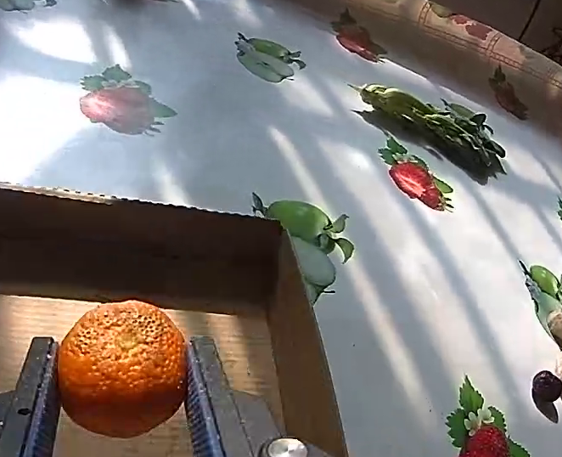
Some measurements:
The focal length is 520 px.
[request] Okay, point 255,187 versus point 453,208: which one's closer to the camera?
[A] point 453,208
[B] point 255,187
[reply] [B]
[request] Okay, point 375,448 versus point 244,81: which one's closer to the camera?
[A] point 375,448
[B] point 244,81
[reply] [A]
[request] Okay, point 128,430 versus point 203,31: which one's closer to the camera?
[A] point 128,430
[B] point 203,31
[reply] [A]
